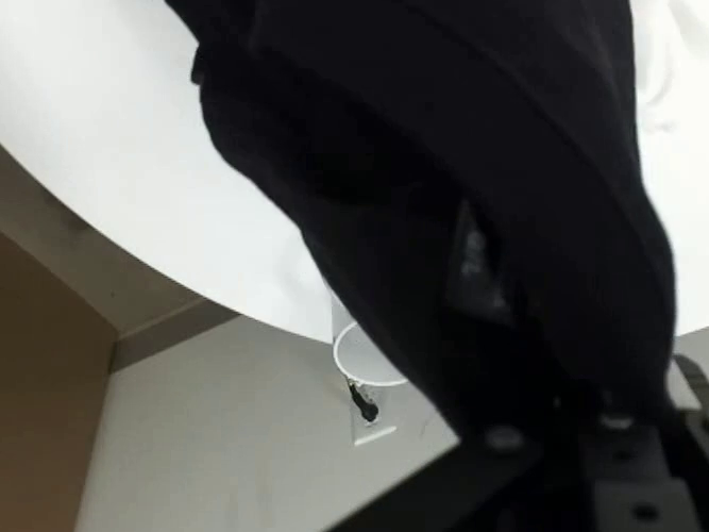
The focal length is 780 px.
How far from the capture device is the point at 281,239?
0.652 m

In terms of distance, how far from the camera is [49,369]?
5.026ft

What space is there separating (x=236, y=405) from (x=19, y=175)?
57.7cm

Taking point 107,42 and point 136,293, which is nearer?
point 107,42

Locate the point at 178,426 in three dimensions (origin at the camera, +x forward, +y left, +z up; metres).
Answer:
(1.455, 0.311, -0.288)

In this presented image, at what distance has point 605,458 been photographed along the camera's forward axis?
0.373 feet

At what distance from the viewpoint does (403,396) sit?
1212 millimetres

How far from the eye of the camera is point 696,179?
621mm

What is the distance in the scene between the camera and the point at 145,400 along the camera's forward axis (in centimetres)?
156.4

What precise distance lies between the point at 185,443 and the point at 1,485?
27.7cm

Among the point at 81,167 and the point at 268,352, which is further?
the point at 268,352

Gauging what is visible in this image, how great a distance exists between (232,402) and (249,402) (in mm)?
41

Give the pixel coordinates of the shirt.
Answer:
[456, 76]

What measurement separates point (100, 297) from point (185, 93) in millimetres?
1241

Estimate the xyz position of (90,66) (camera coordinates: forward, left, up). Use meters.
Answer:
(0.554, 0.171, 0.131)

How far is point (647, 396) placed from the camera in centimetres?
12.8

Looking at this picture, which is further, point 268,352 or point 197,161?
point 268,352

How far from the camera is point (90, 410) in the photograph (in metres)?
1.581
